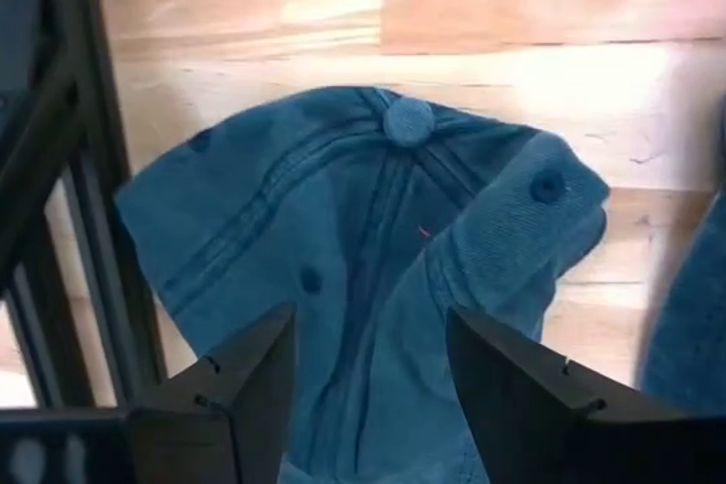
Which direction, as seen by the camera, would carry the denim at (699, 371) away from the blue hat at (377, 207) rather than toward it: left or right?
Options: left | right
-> right
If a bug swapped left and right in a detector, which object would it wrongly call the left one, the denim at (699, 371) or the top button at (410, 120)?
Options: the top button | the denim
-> the denim
